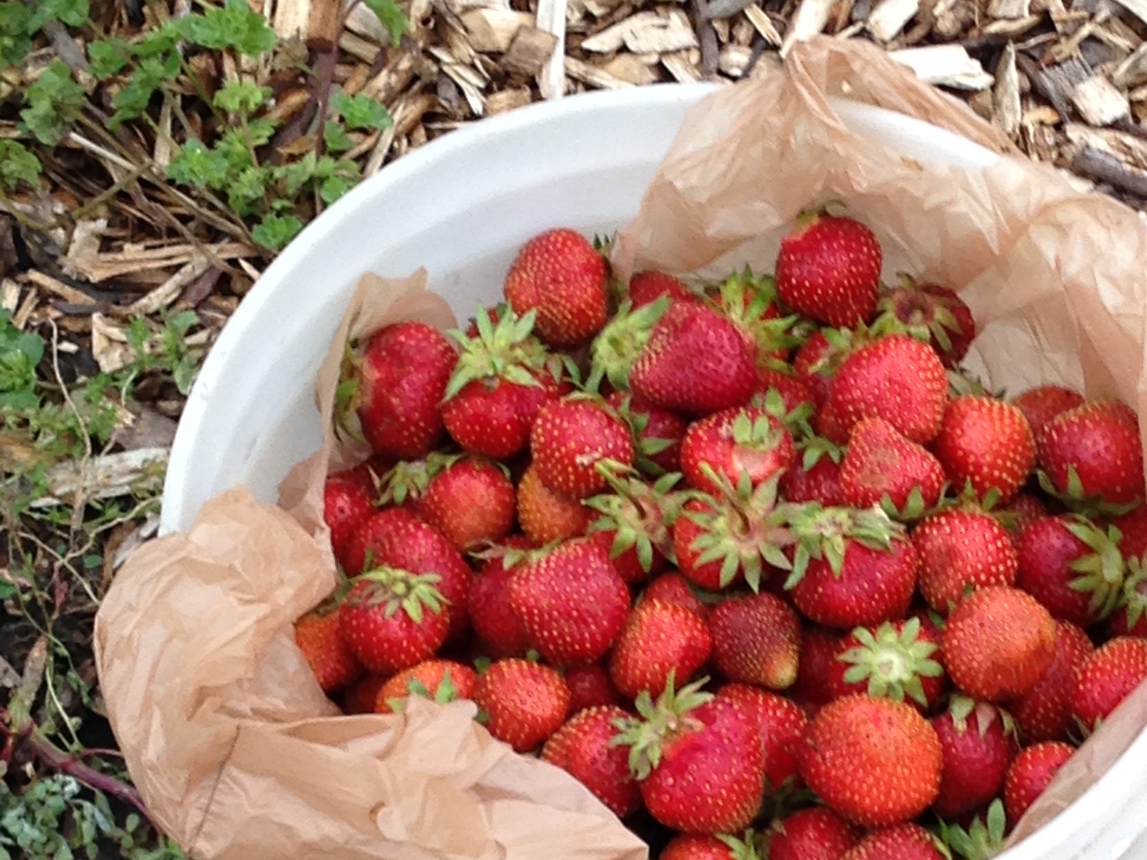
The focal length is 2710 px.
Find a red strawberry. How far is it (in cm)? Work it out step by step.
Location: (872, 759)
Endpoints: (809, 730), (937, 790)
Apparent span = sqrt((937 - 809)^2 + (790 - 730)^2) = 141 px
True span ≈ 3.1 cm
Distance from the camera = focal length * true span / apparent span = 2710 * 3.1 / 141 = 59.6 cm
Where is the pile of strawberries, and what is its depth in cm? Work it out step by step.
Location: (743, 564)
Endpoints: (333, 476), (1146, 673)
Apparent span = sqrt((1146 - 333)^2 + (673 - 476)^2) = 837 px
True span ≈ 19.7 cm
Distance from the camera = focal length * true span / apparent span = 2710 * 19.7 / 837 = 63.8 cm
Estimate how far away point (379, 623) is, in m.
0.632
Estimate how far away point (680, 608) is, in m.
0.628
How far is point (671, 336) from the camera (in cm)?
65.5
